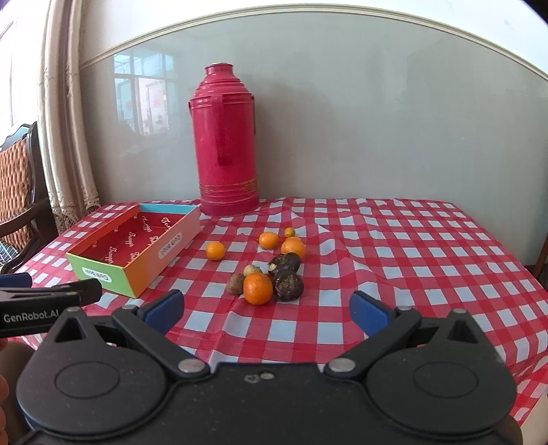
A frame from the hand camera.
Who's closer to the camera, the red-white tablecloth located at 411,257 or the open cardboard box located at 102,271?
the open cardboard box
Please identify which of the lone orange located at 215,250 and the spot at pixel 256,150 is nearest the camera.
the lone orange located at 215,250
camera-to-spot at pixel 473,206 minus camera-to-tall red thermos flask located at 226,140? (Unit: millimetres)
about 109 mm
